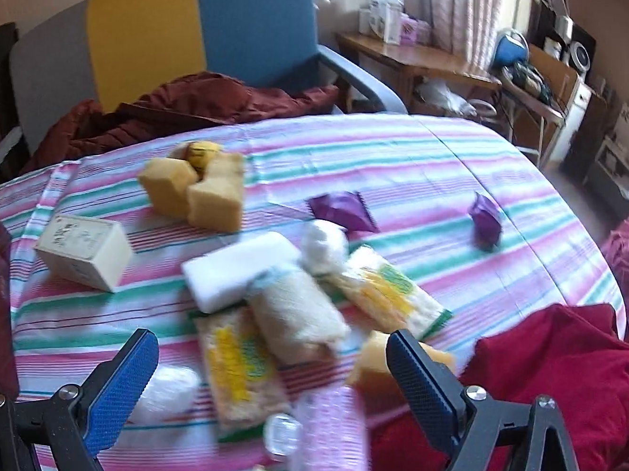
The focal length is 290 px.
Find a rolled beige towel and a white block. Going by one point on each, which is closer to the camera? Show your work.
Rolled beige towel: pixel (292, 313), depth ≈ 19.5 cm
White block: pixel (242, 271), depth ≈ 23.8 cm
Comparison: 19.5 < 23.8
Closer: rolled beige towel
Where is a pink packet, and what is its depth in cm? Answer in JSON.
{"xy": [328, 434], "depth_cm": 14.3}
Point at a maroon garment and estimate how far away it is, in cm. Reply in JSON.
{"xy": [165, 104], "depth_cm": 51.0}
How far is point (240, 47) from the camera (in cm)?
76.2
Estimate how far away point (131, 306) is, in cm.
24.7
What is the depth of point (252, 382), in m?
0.185
